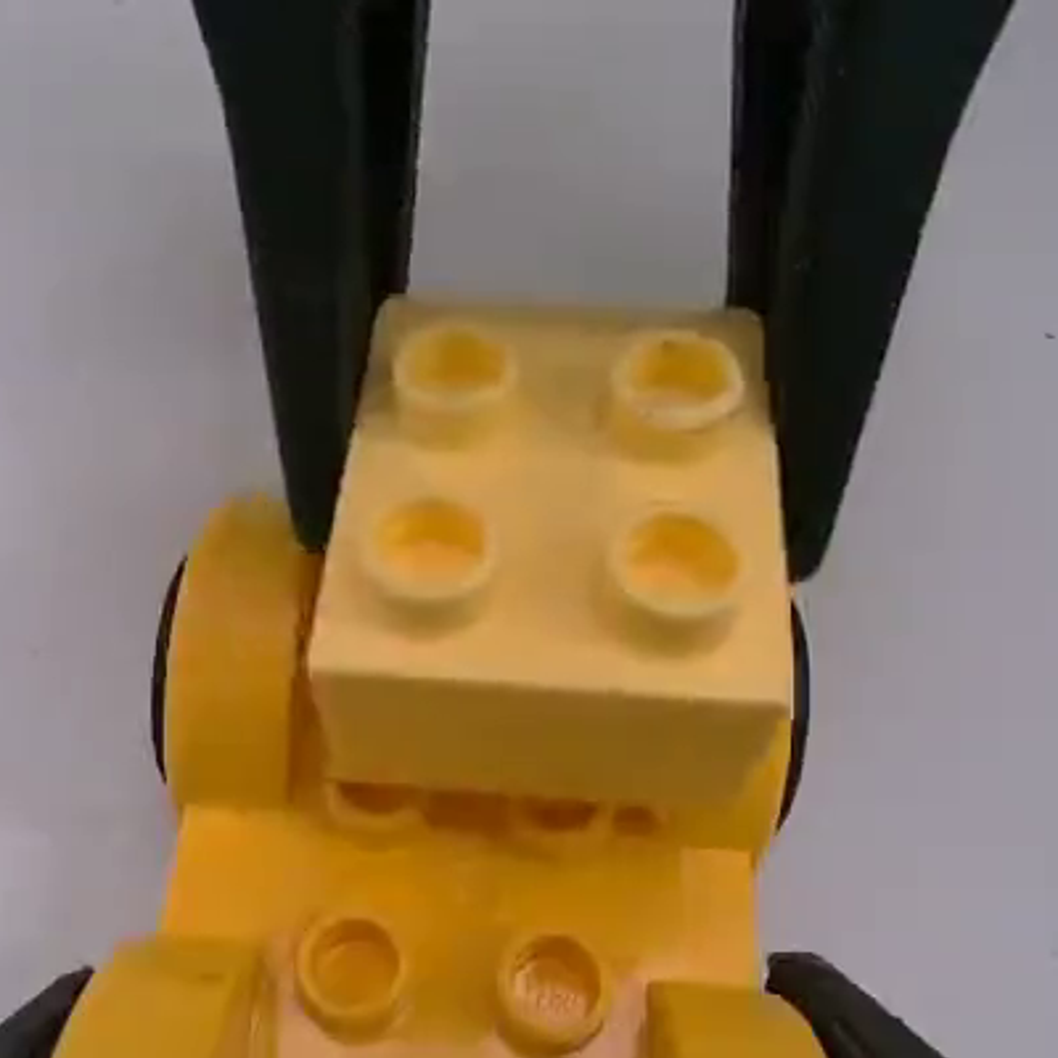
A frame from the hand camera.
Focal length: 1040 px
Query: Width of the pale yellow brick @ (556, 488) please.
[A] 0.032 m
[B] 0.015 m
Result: [A] 0.032 m
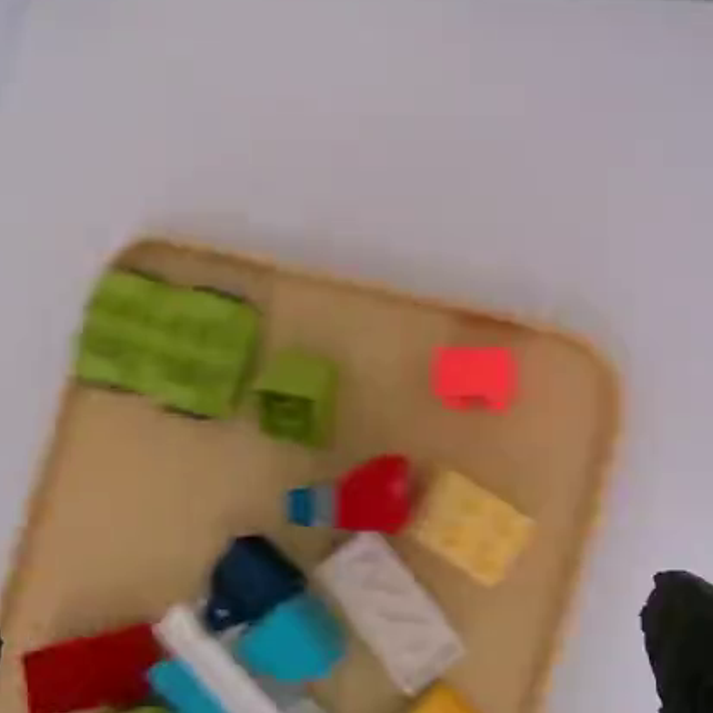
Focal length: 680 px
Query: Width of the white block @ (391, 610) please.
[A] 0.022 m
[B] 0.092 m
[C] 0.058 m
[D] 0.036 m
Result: [D] 0.036 m
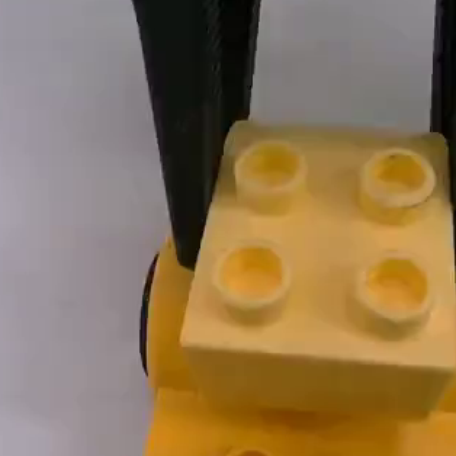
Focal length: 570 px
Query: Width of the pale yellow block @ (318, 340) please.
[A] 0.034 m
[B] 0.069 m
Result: [A] 0.034 m
